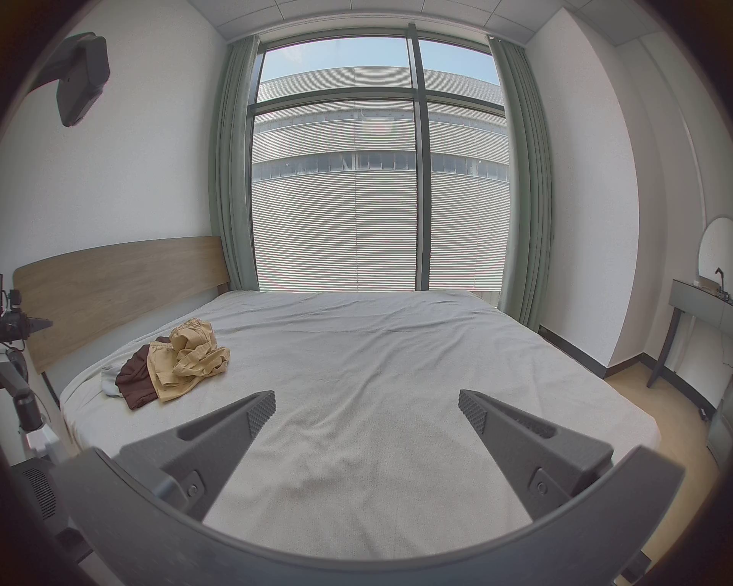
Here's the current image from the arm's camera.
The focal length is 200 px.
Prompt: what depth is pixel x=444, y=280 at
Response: 1.51 meters

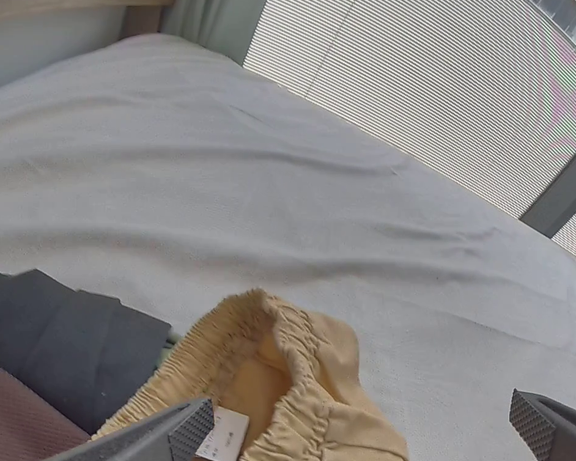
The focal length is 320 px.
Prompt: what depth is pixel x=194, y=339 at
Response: 0.17 meters

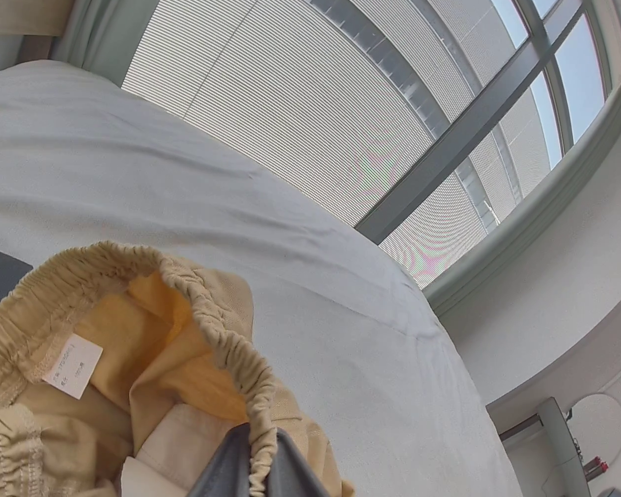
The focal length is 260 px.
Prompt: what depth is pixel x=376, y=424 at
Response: 0.32 meters

